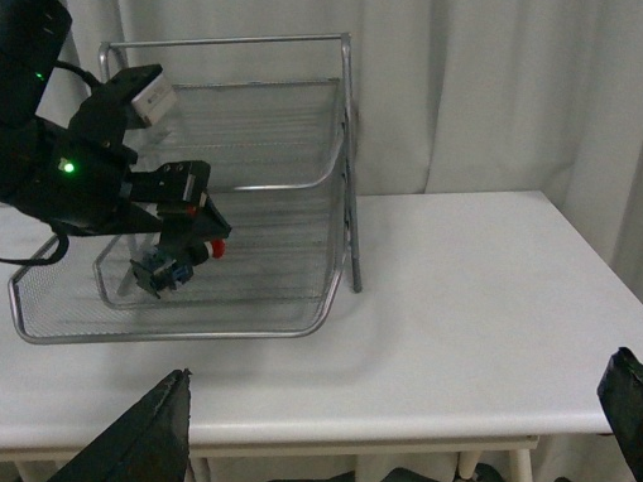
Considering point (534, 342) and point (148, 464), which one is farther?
point (534, 342)

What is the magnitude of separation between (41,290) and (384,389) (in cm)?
30.1

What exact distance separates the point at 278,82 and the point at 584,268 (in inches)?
17.62

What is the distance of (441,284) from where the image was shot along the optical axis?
581 mm

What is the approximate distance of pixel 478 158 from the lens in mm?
751

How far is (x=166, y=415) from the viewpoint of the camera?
0.281ft

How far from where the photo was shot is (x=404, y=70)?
680 mm

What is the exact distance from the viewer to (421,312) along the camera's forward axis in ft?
1.766

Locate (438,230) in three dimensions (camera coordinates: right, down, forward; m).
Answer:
(0.163, -0.015, 0.696)

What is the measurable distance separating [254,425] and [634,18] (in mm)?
645

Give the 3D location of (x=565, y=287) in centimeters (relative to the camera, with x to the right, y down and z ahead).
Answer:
(28.1, 5.3, 56.9)

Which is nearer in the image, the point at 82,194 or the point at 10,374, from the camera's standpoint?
the point at 82,194

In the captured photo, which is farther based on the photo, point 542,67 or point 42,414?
point 542,67

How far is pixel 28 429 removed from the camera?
427 millimetres

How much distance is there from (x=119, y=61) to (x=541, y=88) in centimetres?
55.4

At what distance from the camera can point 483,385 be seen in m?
0.444

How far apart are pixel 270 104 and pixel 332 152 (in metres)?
0.235

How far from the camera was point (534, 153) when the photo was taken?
29.27 inches

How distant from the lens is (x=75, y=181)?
0.305 meters

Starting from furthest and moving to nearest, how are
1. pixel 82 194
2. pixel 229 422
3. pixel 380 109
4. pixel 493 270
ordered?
pixel 380 109, pixel 493 270, pixel 229 422, pixel 82 194

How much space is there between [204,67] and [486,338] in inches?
18.54

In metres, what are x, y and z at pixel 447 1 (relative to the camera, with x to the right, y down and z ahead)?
(0.160, -0.303, 0.641)

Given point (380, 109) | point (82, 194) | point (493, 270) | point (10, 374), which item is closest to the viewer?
point (82, 194)
